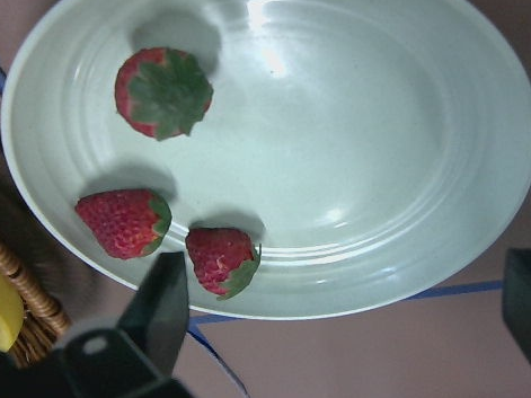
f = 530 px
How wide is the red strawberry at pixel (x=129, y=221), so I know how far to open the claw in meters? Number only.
0.032
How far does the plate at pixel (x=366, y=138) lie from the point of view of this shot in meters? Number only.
0.212
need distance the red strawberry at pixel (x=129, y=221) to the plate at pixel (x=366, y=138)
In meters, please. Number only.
0.103
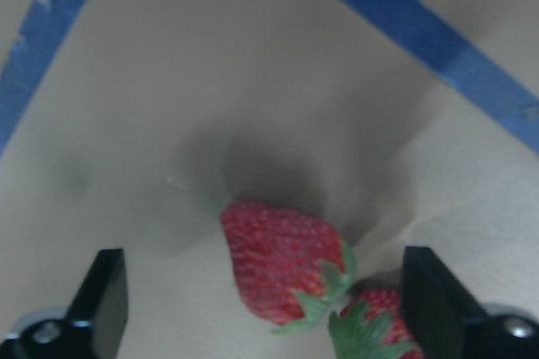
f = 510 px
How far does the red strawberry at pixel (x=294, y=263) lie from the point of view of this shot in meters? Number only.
0.124
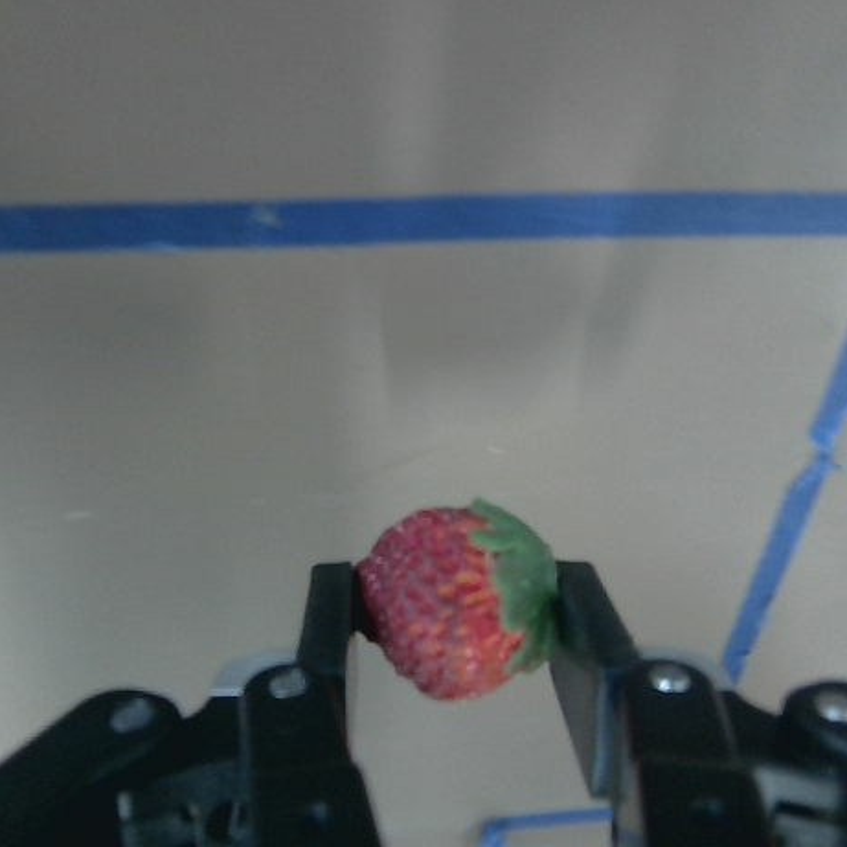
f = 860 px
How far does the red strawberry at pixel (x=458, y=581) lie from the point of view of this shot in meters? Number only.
0.131
